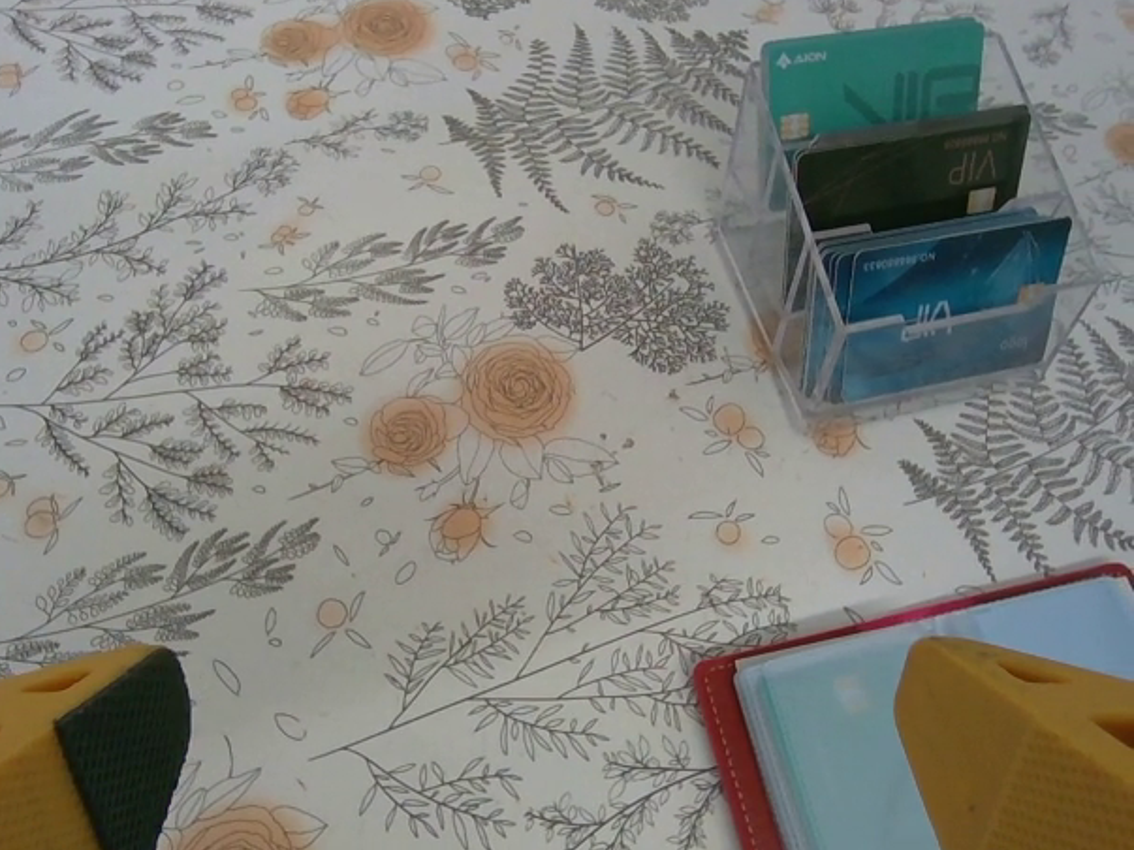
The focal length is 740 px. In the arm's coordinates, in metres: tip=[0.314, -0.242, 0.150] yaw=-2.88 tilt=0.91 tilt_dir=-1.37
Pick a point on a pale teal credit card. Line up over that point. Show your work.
Pale teal credit card: at (834, 734)
Spot straight below the gripper: (503, 734)
Offset right in the picture: about 0.097 m
Offset up in the picture: about -0.001 m
Picture right, in the arm's axes = (cos(yaw), sin(yaw)) = (cos(-2.88), sin(-2.88)) = (-0.966, -0.259)
Picture up, in the arm's axes = (-sin(yaw), cos(yaw)) = (0.259, -0.966)
Move = offset right * picture right + offset up * picture up = 0.097 * (-0.966, -0.259) + (-0.001) * (0.259, -0.966) = (-0.094, -0.024) m
Goal = tip + move = (0.314, -0.242) + (-0.094, -0.024) = (0.220, -0.266) m
Distance to move = sqrt((-0.094)^2 + (-0.024)^2) = 0.097 m
Lined up already (within 0.02 m)? 0.097 >= 0.02, so no
